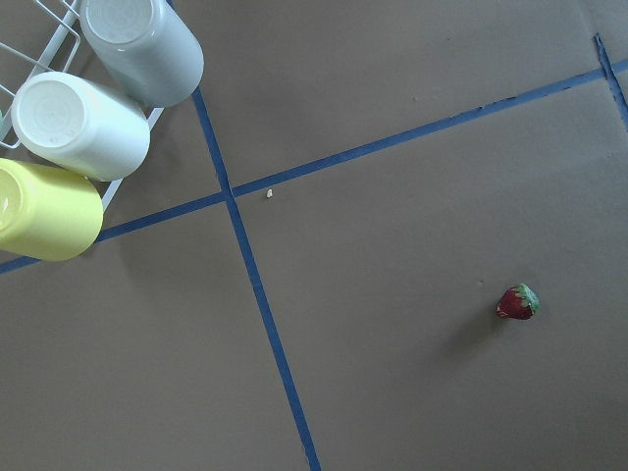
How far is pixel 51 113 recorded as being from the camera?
294mm

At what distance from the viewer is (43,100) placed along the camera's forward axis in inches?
11.55

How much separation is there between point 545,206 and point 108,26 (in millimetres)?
402

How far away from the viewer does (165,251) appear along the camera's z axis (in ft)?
1.448

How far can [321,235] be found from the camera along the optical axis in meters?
0.441

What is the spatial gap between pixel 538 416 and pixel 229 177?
37.2cm

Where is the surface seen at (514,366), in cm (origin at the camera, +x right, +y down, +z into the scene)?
(18.9, 12.1, 43.1)

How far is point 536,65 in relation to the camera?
453mm

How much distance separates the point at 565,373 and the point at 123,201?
17.89 inches

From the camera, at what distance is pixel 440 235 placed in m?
0.441

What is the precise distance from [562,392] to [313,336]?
0.789 feet

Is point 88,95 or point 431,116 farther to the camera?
point 431,116

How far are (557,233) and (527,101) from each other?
13.3 cm

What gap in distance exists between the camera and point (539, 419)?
427 millimetres

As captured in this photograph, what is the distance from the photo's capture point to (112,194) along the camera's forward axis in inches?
17.34

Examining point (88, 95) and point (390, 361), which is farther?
point (390, 361)

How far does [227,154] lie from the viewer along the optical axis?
0.448m

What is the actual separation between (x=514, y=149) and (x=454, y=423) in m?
0.269

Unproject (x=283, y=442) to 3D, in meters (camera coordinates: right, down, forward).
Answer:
(-0.029, 0.191, 0.427)

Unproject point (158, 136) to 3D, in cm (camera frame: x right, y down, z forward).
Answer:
(-15.4, -10.0, 45.0)
